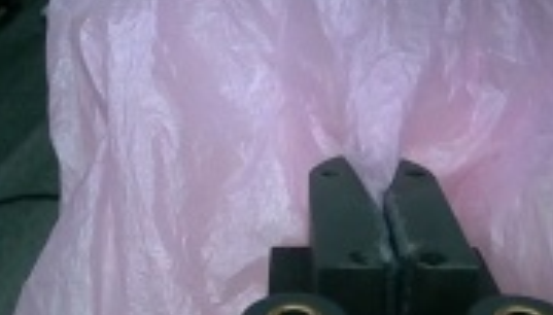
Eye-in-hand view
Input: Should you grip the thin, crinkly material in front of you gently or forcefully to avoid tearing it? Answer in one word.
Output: Gently
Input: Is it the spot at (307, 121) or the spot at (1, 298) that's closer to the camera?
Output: the spot at (307, 121)
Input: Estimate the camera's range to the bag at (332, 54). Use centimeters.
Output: 15.0 cm
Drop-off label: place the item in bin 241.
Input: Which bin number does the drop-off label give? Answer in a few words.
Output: Bin 241
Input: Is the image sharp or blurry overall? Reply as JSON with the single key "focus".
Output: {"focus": "blurry"}
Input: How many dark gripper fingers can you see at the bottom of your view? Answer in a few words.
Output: Two fingers
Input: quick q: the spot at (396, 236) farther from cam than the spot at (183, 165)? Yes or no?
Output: no
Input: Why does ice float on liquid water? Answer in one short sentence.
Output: Ice floats because it is less dense than liquid water.
